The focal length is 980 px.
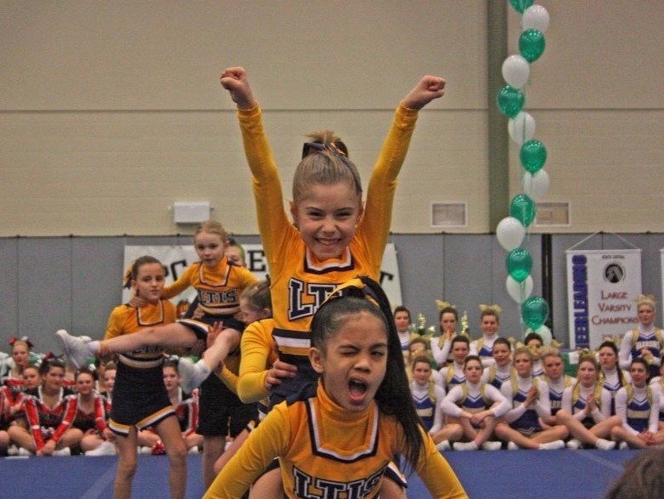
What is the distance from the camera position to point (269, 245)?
3.32m

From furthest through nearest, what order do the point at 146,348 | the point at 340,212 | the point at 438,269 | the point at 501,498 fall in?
the point at 438,269, the point at 501,498, the point at 146,348, the point at 340,212

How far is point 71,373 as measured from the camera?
9.85 metres

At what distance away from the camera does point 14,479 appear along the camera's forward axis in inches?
280

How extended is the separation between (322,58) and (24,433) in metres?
8.16

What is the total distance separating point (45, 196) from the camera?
14.7m

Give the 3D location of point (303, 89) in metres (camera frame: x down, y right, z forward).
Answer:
(-2.43, -0.43, 14.86)

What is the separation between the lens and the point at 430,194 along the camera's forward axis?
14.9 metres

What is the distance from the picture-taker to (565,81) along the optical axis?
14940 mm

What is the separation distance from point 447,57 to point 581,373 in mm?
7359

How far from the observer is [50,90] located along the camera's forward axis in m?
14.7

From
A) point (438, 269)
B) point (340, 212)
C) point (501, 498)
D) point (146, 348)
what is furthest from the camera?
point (438, 269)

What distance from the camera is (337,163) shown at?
3174mm

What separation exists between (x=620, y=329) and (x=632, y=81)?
13.0ft

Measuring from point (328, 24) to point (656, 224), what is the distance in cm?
588

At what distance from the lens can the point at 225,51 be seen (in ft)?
48.5

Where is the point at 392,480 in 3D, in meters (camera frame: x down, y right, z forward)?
(0.76, 0.20, 3.23)

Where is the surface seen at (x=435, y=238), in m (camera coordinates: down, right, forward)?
(-0.16, 1.53, 14.51)

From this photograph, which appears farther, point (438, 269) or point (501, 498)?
point (438, 269)

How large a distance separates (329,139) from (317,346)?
0.86 m

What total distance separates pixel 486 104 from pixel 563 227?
2.23 m

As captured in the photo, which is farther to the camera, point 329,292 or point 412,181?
point 412,181
